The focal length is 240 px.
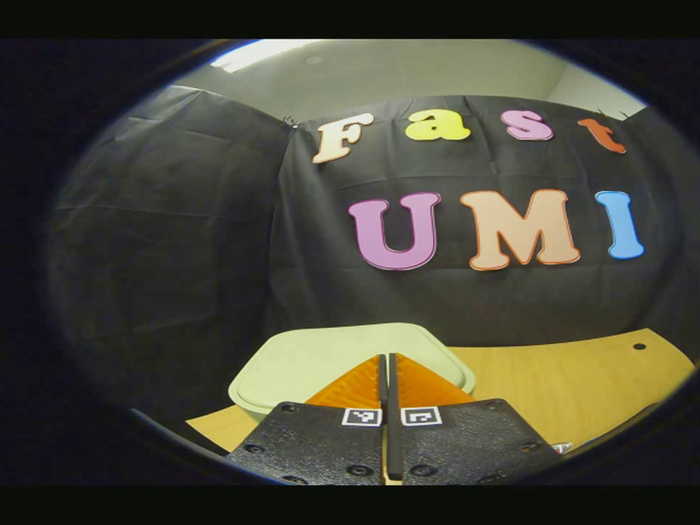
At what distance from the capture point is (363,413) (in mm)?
71

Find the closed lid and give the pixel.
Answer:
(360, 343)

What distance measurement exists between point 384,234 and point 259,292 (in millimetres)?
525

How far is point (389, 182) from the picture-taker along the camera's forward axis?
2.378ft

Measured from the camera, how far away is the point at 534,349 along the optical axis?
497mm

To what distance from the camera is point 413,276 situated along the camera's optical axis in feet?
2.276

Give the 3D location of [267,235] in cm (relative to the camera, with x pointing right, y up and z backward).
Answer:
(-33.6, 12.0, -88.9)

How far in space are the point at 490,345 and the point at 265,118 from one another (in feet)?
4.755

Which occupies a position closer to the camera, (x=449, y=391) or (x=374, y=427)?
(x=374, y=427)

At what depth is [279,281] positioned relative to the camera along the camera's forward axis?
0.899 meters

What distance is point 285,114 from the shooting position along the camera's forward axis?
3.647ft

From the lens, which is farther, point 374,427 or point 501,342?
point 501,342

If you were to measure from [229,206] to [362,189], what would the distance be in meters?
0.474

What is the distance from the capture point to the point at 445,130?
2.149ft

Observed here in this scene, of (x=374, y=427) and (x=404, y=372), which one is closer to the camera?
(x=374, y=427)

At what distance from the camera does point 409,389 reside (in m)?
0.094

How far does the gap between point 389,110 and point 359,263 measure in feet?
2.540

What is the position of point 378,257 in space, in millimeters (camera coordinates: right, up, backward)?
(91, 20, -746)
